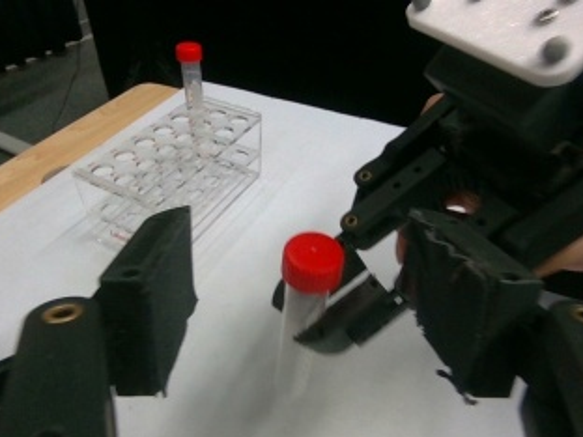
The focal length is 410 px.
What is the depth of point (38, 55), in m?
2.172
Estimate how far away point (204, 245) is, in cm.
35.3
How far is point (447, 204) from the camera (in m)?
0.179
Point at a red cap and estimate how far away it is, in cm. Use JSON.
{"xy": [312, 266], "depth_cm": 13.5}
